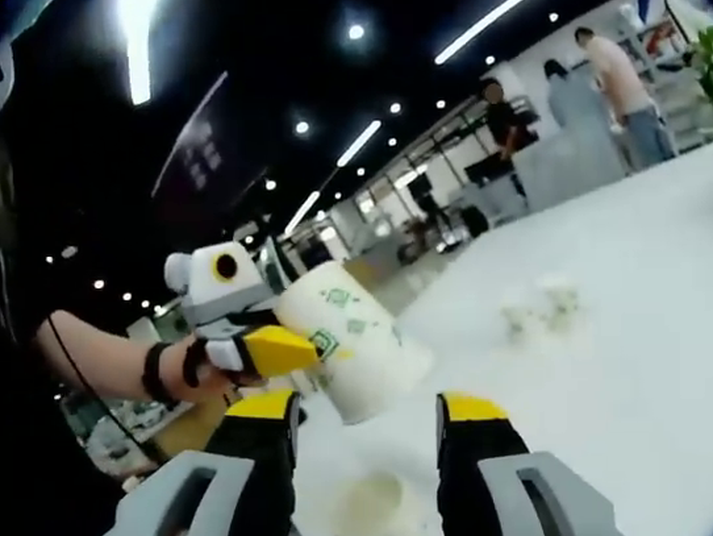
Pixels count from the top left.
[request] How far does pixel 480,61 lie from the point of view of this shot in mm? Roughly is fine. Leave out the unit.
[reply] 3566
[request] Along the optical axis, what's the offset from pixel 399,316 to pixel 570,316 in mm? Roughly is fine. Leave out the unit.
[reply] -572
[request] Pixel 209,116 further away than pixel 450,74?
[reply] no
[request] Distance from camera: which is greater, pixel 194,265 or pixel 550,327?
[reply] pixel 550,327
